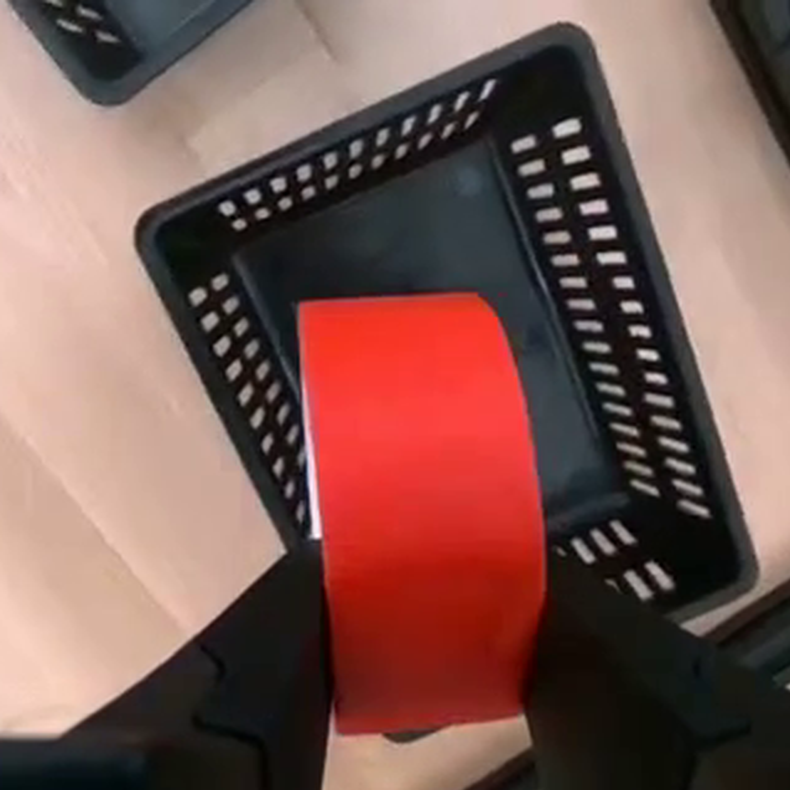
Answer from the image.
| the red tape roll at (422, 449) measured width | 2.4 cm |
| the red tape roll at (422, 449) camera distance | 8.8 cm |
